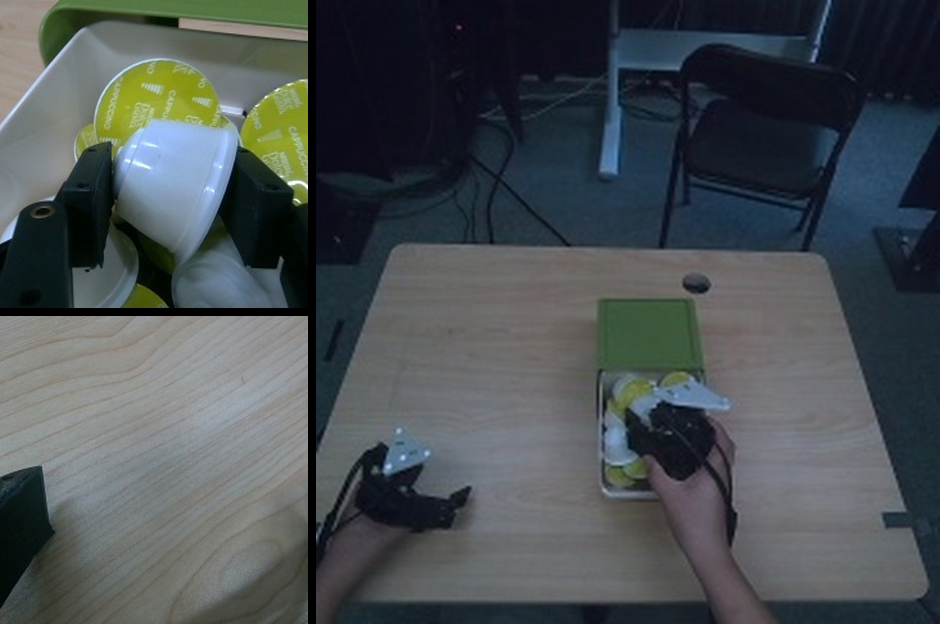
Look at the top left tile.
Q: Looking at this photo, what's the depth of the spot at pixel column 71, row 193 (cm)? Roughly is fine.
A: 7 cm
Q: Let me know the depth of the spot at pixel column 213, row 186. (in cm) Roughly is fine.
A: 8 cm
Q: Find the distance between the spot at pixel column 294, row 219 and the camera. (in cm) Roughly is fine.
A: 7 cm
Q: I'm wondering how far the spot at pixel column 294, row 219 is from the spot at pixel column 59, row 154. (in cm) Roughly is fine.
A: 10 cm
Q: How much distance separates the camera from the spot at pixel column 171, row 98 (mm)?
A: 112 mm
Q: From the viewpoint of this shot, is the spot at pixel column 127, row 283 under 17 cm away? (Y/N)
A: Y
